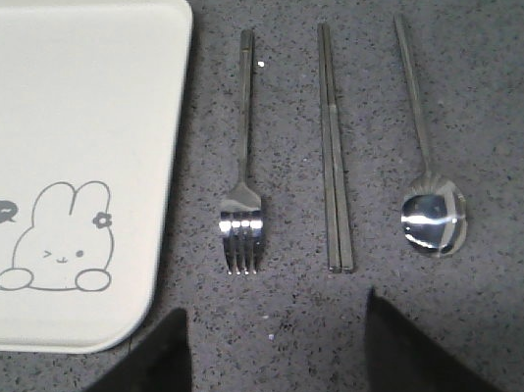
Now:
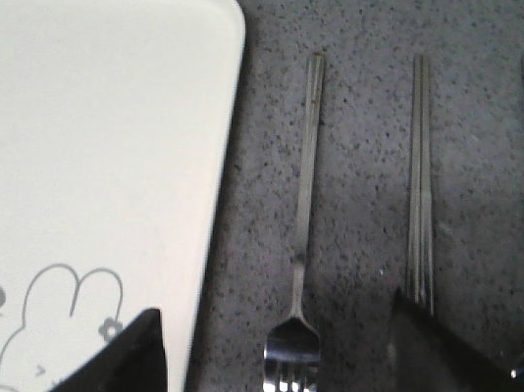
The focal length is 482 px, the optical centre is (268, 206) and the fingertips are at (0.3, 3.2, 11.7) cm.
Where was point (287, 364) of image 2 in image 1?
[237, 214]
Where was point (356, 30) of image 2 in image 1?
[275, 14]
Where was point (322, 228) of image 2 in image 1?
[259, 138]
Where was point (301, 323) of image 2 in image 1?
[247, 191]
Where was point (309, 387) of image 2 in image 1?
[256, 229]
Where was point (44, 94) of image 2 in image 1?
[41, 75]
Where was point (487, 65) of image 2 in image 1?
[369, 26]
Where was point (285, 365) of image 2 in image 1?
[236, 214]
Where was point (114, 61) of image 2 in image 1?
[94, 50]
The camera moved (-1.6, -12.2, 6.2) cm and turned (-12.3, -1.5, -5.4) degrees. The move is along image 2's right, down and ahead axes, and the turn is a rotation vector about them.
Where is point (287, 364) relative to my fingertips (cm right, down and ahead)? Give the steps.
Same point in image 1: (237, 214)
Lens distortion: small
With the camera's turn undone = (237, 214) rotated by (12.3, 1.5, 5.4) degrees = (254, 107)
Disparity in y = 107 - 364 = -257 px
Pixels from centre = 107 - 206 = -99 px
Depth = (focal length · move down - pixels from centre · move ahead) / disparity = (482 · (-12.2) - (-99) · 6.2) / (-257) = (-5880.4 - (-613.8)) / (-257) = -5266.6 / (-257) = 20.5 cm
Right of the camera = (x - centre x) · depth / focal length = (287 - 268) · 20.5 / 482 = 0.8 cm
Down from the camera = (y - centre y) · depth / focal length = (364 - 206) · 20.5 / 482 = 6.7 cm
Offset = (right, down, depth) - fingertips = (0.8, 6.7, 20.5) - (0.3, 3.2, 11.7) = (0.5, 3.5, 8.8) cm
Between the fingers? no
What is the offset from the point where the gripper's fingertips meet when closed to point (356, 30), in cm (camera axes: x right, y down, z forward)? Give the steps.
Same point in image 1: (275, 14)
Lens distortion: small
With the camera's turn undone = (275, 14) rotated by (12.3, 1.5, 5.4) degrees = (315, -117)
Disparity in y = -117 - 30 = -147 px
Pixels from centre = -117 - 206 = -323 px
Depth = (focal length · move down - pixels from centre · move ahead) / disparity = (482 · (-12.2) - (-323) · 6.2) / (-147) = (-5880.4 - (-2002.6)) / (-147) = -3877.8 / (-147) = 26.4 cm
Right of the camera = (x - centre x) · depth / focal length = (356 - 268) · 26.4 / 482 = 4.8 cm
Down from the camera = (y - centre y) · depth / focal length = (30 - 206) · 26.4 / 482 = -9.6 cm
Offset = (right, down, depth) - fingertips = (4.8, -9.6, 26.4) - (0.3, 3.2, 11.7) = (4.5, -12.8, 14.7) cm
Between the fingers? no
